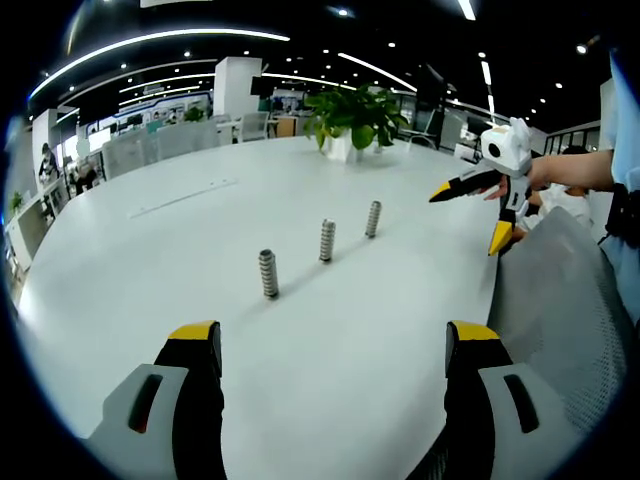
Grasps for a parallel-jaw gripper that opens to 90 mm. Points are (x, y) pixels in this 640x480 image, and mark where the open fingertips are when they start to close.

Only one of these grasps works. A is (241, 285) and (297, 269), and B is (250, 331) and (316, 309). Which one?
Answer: A

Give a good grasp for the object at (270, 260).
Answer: [[254, 275], [285, 279]]

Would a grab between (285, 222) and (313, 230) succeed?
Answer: No

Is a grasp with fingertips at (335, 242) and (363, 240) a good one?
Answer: No

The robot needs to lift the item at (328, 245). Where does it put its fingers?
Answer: [[309, 239], [343, 248]]

